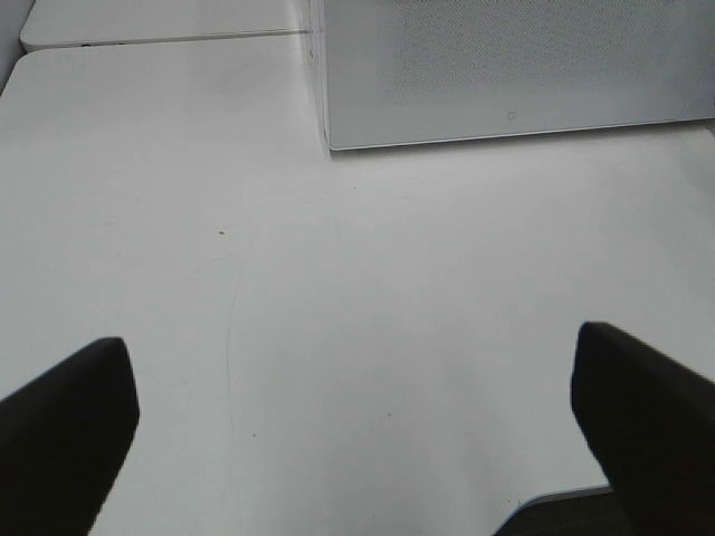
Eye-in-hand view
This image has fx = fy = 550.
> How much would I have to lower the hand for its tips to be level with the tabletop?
Around 9.5 inches.
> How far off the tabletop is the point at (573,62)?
Around 3.5 inches.
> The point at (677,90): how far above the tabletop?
Around 2.0 inches.
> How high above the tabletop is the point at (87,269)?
Around 0.0 inches.
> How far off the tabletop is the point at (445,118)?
Around 1.7 inches.
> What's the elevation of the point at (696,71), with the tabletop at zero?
Around 2.8 inches.
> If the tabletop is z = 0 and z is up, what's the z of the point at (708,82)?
Around 2.3 inches.
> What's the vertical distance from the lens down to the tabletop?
Around 13.9 inches.
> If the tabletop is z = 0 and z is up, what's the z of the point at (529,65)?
Around 3.6 inches.
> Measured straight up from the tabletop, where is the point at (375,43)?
Around 4.9 inches.
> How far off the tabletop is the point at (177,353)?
Around 0.0 inches.
